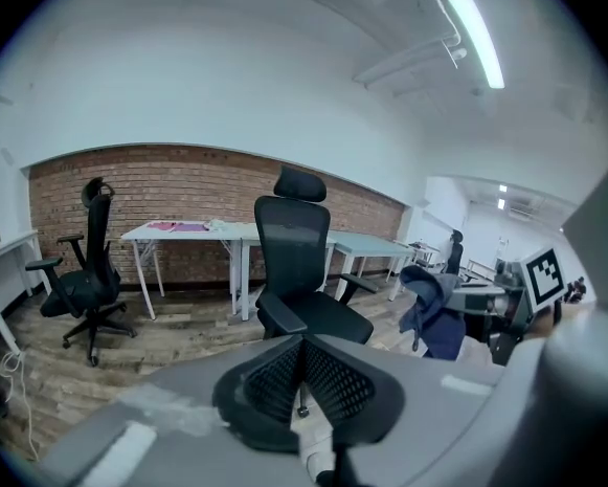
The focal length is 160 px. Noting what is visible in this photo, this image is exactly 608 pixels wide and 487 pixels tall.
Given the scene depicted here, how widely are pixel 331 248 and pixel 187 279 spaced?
1479 mm

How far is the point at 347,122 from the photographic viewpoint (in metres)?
1.60

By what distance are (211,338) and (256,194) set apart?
1.33 meters

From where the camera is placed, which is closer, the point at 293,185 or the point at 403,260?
the point at 293,185

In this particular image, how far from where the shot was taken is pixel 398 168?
2.17 metres

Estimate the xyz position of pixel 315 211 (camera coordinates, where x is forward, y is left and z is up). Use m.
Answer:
(0.927, -0.068, 0.193)

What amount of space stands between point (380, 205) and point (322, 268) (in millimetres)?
1937

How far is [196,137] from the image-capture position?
1.03 meters

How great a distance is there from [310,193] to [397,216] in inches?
97.53

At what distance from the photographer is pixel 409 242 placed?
9.113ft

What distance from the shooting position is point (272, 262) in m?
0.75

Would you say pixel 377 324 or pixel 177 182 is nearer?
pixel 177 182

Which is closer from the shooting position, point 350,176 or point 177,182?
point 177,182

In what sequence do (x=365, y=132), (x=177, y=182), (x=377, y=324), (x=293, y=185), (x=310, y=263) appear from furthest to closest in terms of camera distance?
(x=365, y=132), (x=377, y=324), (x=177, y=182), (x=310, y=263), (x=293, y=185)

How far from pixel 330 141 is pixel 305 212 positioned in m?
1.21

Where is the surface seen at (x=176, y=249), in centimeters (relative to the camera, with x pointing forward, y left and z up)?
(126.4, 122.5, -3.8)

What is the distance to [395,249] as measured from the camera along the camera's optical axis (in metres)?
1.59

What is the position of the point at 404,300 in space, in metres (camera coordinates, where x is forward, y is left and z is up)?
(2.053, -1.515, -0.821)

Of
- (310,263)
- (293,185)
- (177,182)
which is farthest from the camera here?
(177,182)

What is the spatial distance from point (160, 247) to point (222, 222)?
78.1 cm

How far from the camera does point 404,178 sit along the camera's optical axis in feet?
7.55

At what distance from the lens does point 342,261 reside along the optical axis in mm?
2299

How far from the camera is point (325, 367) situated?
0.08m
